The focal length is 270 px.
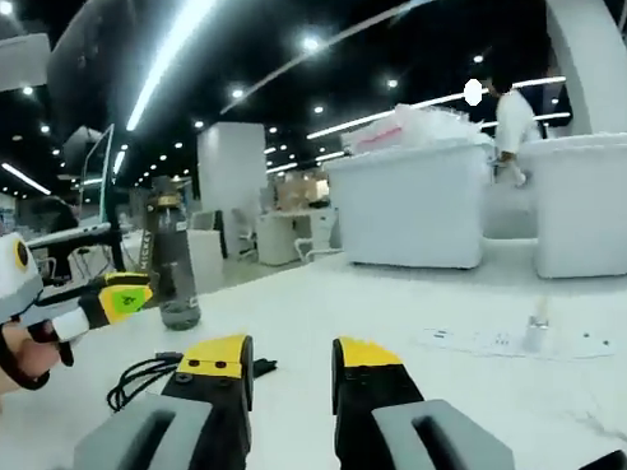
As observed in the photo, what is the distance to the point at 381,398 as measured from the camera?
0.220 feet

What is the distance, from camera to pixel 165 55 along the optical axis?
199.6 cm

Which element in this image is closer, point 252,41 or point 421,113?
point 421,113

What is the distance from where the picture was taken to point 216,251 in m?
2.044

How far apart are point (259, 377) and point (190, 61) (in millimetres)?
3762

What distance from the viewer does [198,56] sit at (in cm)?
265.6

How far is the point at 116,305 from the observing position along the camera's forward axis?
0.584 feet

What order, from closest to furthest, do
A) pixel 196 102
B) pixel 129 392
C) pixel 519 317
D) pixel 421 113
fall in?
pixel 129 392, pixel 519 317, pixel 421 113, pixel 196 102

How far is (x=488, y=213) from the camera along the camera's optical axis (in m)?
0.533

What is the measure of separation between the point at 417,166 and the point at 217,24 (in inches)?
117.92

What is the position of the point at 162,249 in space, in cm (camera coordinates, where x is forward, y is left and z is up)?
(36.4, 22.8, -2.6)

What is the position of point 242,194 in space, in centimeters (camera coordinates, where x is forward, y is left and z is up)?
(487.8, 132.0, 75.3)

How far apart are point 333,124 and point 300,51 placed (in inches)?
94.05

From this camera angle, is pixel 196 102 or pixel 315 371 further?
pixel 196 102

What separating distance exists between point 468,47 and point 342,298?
403.0 centimetres

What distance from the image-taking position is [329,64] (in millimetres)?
3351

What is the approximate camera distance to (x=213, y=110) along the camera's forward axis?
13.884 feet

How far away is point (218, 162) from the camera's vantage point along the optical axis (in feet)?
15.168

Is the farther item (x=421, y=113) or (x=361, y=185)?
(x=361, y=185)

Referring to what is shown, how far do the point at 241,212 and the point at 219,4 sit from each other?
3.558 meters

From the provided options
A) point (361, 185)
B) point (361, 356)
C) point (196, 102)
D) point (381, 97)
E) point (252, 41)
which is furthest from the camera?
point (381, 97)

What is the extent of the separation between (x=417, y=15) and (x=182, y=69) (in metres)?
3.119

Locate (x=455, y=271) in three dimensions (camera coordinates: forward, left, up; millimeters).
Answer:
(533, -313, -87)
